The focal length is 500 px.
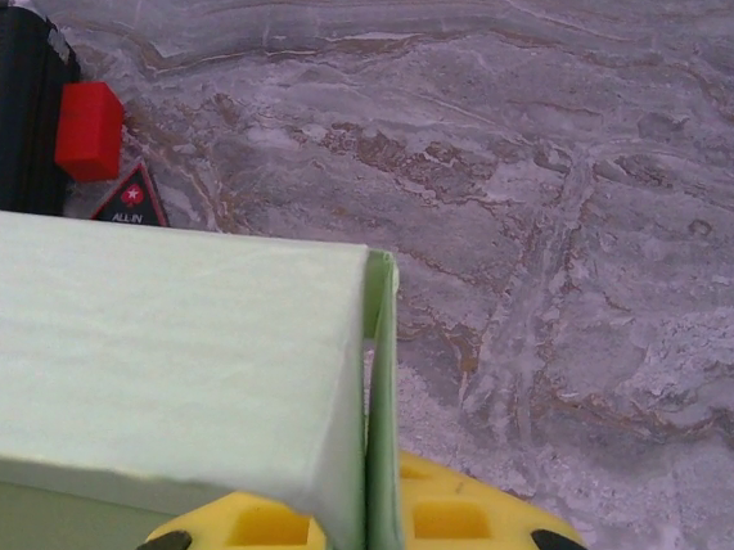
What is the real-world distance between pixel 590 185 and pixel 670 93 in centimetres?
9.8

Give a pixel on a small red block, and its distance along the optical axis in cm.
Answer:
(88, 129), 33.0 cm

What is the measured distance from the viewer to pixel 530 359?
0.309 metres

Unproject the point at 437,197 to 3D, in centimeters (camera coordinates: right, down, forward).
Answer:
(4.8, -5.3, 34.3)

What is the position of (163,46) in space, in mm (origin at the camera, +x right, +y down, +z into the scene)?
(-157, -176, 385)

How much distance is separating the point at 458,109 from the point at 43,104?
278mm

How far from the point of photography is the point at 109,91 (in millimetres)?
347

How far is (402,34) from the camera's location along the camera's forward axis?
38.5 centimetres

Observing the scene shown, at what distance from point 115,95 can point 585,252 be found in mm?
343

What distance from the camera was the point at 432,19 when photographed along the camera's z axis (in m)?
0.388

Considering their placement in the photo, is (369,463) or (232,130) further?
(232,130)

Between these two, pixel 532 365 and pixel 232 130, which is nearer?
pixel 532 365

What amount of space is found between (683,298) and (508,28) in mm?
231

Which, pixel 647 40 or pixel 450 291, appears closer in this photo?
pixel 450 291

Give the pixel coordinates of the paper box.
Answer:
(136,351)

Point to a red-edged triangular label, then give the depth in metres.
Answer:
(130, 201), 0.338 metres

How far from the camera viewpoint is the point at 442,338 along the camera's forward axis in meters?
0.314

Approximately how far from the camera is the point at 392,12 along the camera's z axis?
391 mm

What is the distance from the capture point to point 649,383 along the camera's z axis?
0.996ft

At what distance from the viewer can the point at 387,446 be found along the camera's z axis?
76 mm
